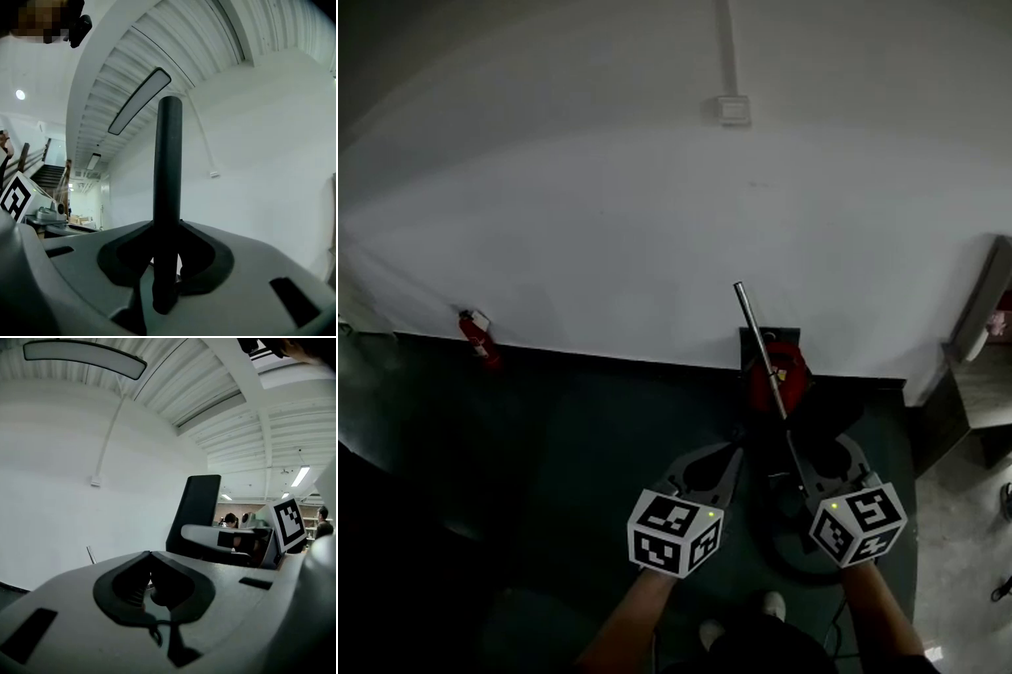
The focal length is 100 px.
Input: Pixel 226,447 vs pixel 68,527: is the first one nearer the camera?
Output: Nope.
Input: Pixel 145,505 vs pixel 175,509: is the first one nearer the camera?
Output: Yep.
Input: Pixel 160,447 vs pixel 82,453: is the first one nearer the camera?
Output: Nope.
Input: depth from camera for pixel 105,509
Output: Around 32.4 in.
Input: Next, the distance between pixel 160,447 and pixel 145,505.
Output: Around 32.6 in.
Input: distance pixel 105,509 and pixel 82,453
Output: Around 22.9 in.
